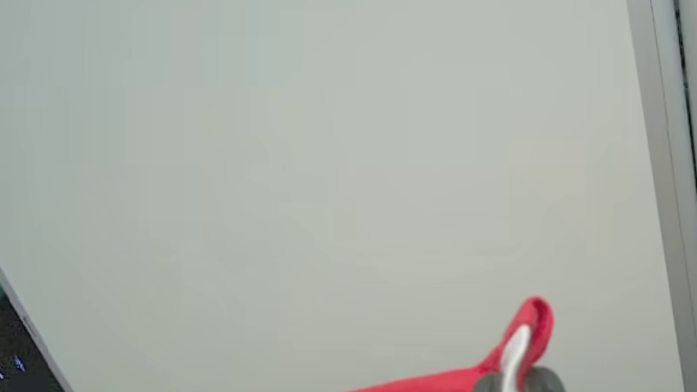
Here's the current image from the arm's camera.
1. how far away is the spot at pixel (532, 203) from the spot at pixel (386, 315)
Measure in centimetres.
22.8 centimetres
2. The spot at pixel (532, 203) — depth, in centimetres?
57.0 centimetres
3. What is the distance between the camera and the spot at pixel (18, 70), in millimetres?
863 millimetres
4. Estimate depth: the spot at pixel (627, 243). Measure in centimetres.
52.7 centimetres
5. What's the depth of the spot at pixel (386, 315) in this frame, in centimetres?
69.5 centimetres
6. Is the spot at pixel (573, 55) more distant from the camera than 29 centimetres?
Yes
